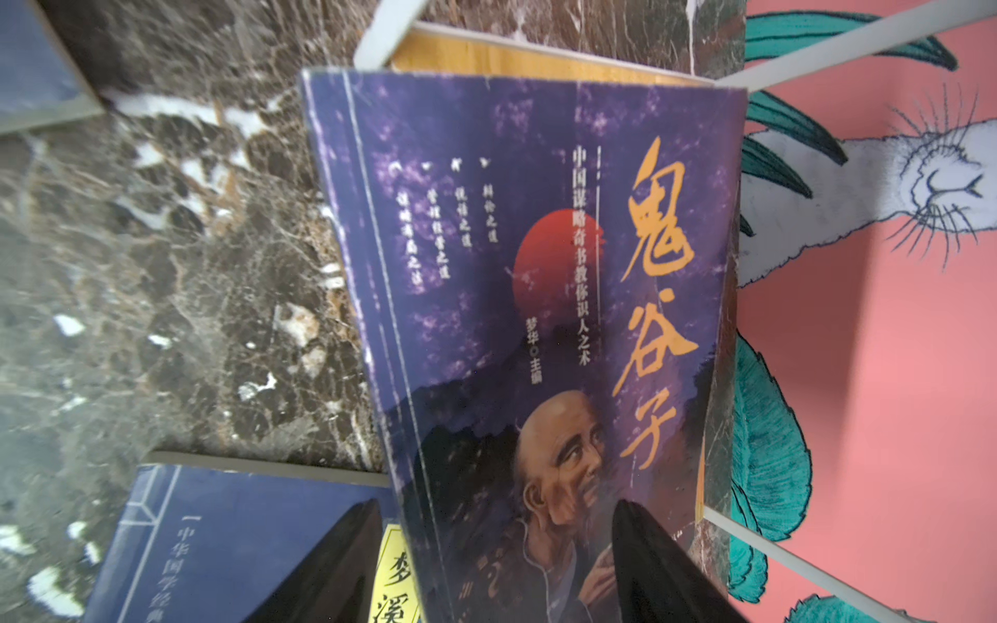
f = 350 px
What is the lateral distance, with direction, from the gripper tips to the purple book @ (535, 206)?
0.5 in to the right
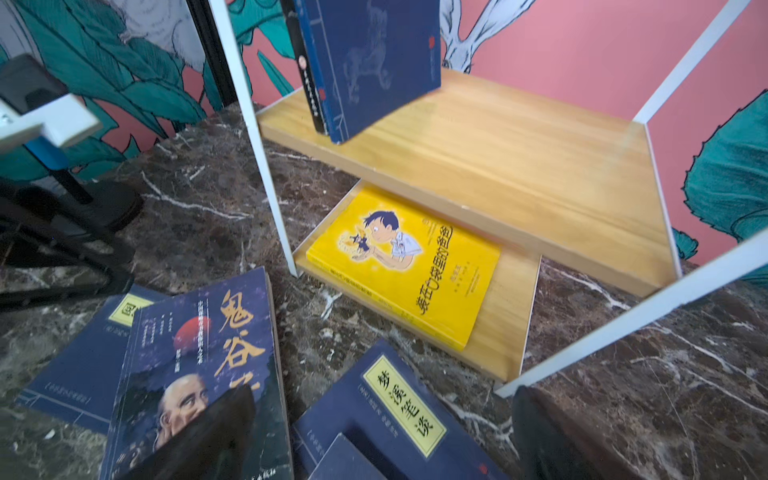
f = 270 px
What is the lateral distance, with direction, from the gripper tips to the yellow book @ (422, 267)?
2.1 in to the right
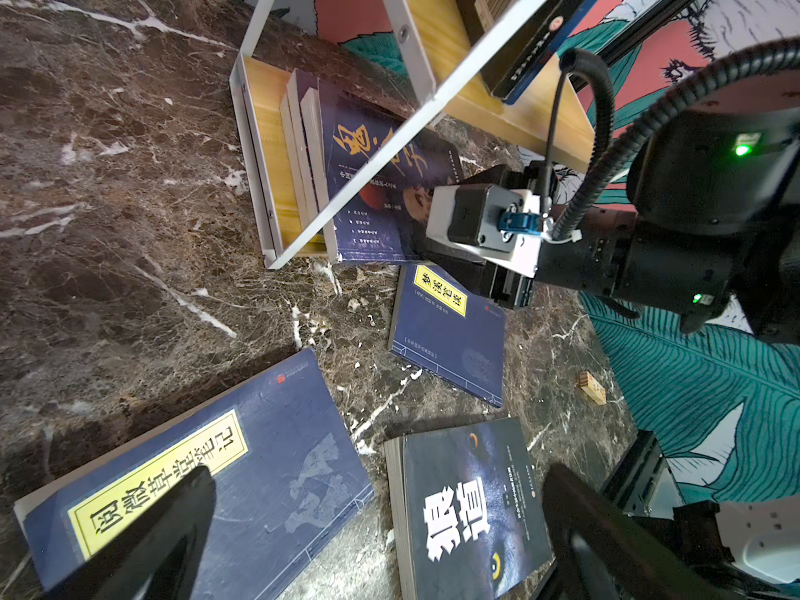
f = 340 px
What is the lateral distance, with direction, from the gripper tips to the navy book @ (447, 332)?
3.7 in to the right
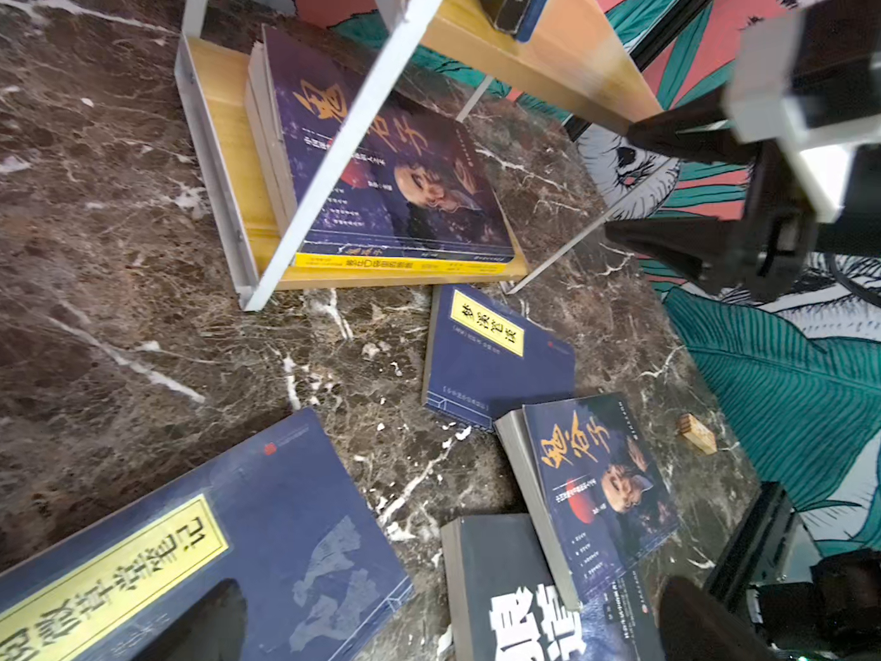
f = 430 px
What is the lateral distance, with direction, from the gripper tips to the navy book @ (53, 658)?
6.0 in to the left
